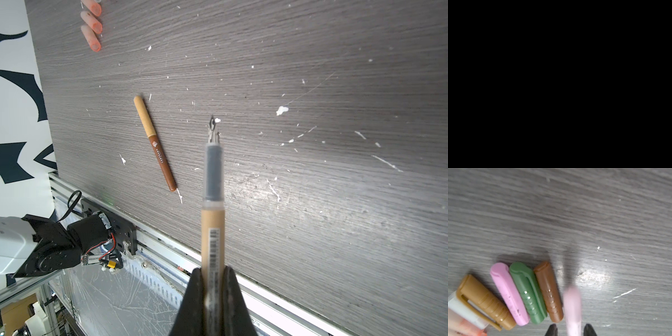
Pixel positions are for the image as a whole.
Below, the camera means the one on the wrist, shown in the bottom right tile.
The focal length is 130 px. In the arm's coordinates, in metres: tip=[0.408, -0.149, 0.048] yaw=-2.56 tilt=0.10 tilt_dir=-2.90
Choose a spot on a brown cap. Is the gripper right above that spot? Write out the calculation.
Brown cap: pixel (548, 292)
Going straight down, the gripper lands at: (565, 303)
Error right in the picture ~ -0.014 m
Error up in the picture ~ 0.019 m
Picture right, in the arm's axes = (cos(yaw), sin(yaw)) = (cos(-2.56), sin(-2.56)) = (-0.836, -0.549)
Picture up, in the arm's axes = (-sin(yaw), cos(yaw)) = (0.549, -0.836)
Move = error right * picture right + error up * picture up = -0.014 * (-0.836, -0.549) + 0.019 * (0.549, -0.836) = (0.022, -0.008) m
Goal = tip + move = (0.408, -0.149) + (0.022, -0.008) = (0.430, -0.157) m
Distance to move = sqrt(0.022**2 + (-0.008)**2) = 0.023 m
Lined up (within 0.02 m)? 0.023 >= 0.02, so no
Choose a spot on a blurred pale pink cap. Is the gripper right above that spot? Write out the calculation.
Blurred pale pink cap: pixel (572, 308)
Going straight down, the gripper lands at: (565, 303)
Error right in the picture ~ 0.006 m
Error up in the picture ~ -0.004 m
Picture right, in the arm's axes = (cos(yaw), sin(yaw)) = (cos(-2.56), sin(-2.56)) = (-0.836, -0.549)
Picture up, in the arm's axes = (-sin(yaw), cos(yaw)) = (0.549, -0.836)
Move = error right * picture right + error up * picture up = 0.006 * (-0.836, -0.549) + (-0.004) * (0.549, -0.836) = (-0.007, 0.000) m
Goal = tip + move = (0.408, -0.149) + (-0.007, 0.000) = (0.401, -0.149) m
Distance to move = sqrt((-0.007)**2 + 0.000**2) = 0.007 m
Lined up (within 0.02 m)? 0.007 < 0.02, so yes
